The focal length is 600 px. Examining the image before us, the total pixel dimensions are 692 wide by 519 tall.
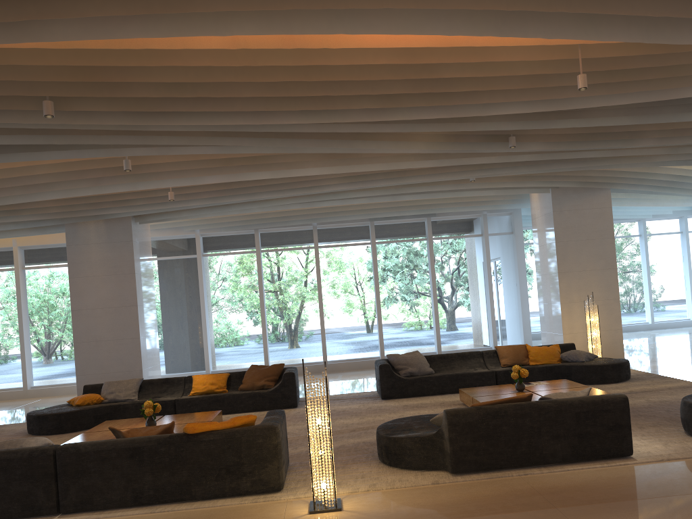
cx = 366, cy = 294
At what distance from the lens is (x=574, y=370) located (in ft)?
31.3

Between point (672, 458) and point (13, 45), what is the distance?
6607 mm

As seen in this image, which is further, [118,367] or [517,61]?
[118,367]

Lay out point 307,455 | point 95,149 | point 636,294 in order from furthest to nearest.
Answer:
point 636,294
point 95,149
point 307,455

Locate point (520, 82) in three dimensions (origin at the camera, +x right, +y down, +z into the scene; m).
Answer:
(1.58, -2.18, 6.17)

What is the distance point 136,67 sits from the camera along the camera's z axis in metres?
5.42

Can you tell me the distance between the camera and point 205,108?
5.86m

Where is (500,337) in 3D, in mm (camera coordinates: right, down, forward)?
(3291, 1070, 14756)

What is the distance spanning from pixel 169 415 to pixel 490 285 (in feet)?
28.3

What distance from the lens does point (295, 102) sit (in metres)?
6.04

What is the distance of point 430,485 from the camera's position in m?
5.11

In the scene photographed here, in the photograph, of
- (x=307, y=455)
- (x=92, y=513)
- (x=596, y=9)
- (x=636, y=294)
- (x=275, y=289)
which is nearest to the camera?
(x=596, y=9)

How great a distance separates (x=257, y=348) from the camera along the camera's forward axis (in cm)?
1434

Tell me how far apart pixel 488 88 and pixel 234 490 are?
4.58 metres

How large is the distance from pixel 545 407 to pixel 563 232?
761 centimetres

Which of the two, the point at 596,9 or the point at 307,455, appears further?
the point at 307,455

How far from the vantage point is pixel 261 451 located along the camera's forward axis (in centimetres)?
515

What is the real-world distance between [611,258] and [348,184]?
5866mm

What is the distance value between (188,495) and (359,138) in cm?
450

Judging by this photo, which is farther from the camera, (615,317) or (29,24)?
(615,317)

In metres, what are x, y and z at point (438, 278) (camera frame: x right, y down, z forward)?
(1.75, -0.39, 14.67)

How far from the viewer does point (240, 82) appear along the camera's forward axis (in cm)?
578

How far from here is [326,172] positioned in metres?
8.74
